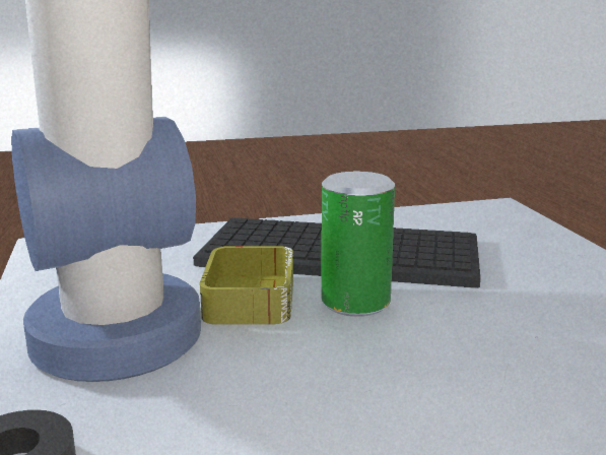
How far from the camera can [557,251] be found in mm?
776

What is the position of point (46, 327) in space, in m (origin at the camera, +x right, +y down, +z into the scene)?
(-0.199, 0.077, 0.538)

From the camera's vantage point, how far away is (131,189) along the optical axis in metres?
0.51

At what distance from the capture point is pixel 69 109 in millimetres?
479

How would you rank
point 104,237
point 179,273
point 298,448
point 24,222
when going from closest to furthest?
1. point 298,448
2. point 104,237
3. point 24,222
4. point 179,273

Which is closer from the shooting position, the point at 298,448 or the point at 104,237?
the point at 298,448

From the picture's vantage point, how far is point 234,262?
27.77 inches

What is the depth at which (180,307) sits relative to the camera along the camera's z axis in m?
0.57

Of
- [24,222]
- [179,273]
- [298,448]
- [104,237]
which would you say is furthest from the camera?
[179,273]

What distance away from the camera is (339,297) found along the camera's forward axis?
2.040 feet

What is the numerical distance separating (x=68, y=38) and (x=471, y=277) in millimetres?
431

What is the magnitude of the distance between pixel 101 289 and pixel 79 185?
0.09 meters

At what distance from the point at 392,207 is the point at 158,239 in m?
0.21

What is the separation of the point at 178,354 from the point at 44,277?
0.24 m

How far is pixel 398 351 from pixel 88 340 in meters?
0.24

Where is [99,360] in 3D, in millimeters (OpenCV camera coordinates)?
(-152, 99, 519)

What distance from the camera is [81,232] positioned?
498 millimetres

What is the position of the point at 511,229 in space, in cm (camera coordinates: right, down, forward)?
(26.0, 0.2, 84.9)

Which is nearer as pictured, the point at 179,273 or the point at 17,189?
the point at 17,189

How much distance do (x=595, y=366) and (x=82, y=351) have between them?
39.8cm

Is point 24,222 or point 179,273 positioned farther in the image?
point 179,273

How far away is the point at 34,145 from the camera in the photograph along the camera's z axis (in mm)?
490

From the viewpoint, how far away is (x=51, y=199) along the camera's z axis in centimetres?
48.1
